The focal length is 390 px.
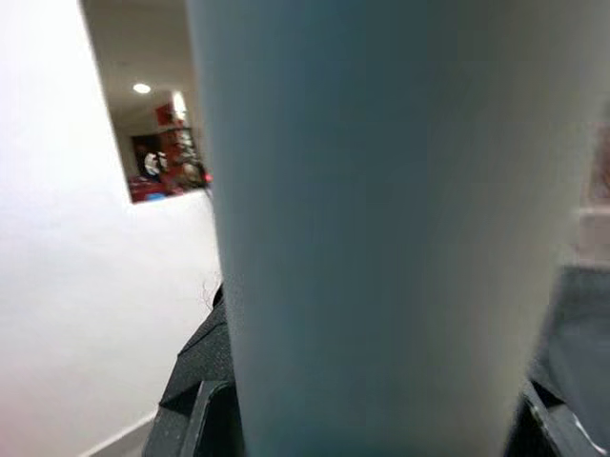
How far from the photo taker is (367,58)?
0.05 metres

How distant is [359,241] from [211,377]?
3.7 centimetres

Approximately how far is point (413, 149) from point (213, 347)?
49mm

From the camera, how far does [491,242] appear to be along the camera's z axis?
0.05 metres

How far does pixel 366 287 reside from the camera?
0.06m

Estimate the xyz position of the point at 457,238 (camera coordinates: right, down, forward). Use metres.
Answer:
(0.021, 0.002, 0.052)

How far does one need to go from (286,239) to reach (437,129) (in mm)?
25

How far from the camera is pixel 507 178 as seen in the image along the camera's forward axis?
0.05 m

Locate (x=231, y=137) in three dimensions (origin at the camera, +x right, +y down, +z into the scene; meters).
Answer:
(-0.010, -0.012, 0.055)

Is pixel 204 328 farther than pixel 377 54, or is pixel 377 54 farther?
pixel 204 328

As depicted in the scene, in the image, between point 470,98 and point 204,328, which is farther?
point 204,328

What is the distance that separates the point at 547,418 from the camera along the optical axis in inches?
2.49

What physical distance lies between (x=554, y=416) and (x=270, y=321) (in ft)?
0.17

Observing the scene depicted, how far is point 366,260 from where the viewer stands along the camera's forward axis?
0.05m

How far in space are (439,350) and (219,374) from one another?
0.123 feet

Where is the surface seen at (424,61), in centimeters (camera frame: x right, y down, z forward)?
(1.5, -2.0, 4.6)

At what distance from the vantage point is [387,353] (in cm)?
5.8

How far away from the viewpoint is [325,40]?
46 mm

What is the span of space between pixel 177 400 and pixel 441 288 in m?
0.05

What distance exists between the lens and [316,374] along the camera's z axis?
0.201 feet

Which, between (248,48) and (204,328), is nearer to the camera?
(248,48)
